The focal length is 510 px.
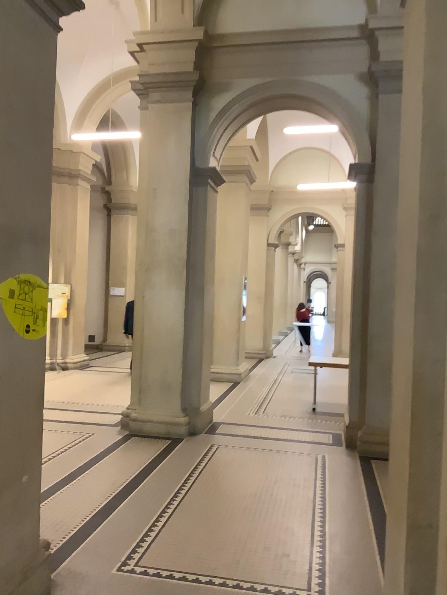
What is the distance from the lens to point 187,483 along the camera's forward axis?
4.47m

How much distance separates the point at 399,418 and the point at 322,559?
185 cm

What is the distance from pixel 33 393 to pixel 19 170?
1.08 metres

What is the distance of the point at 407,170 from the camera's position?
1879mm

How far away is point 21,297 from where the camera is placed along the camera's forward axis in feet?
7.83

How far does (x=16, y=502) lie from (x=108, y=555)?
103 cm

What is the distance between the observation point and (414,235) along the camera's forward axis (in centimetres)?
186

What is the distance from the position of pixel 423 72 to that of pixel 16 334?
2021 millimetres

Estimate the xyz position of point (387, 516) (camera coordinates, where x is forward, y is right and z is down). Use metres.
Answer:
(2.14, 0.68, 0.91)

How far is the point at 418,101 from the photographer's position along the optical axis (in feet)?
6.06

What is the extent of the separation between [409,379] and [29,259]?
1759 millimetres

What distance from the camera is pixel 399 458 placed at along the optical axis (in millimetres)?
1917

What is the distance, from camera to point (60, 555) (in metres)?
3.20

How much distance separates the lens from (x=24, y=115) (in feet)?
7.88

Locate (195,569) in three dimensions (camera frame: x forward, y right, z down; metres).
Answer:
(3.10, -0.17, 1.64)

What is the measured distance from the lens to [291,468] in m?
4.94

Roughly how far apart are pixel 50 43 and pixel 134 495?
10.9 ft

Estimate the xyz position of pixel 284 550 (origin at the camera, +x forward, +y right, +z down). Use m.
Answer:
(3.38, 0.40, 1.66)
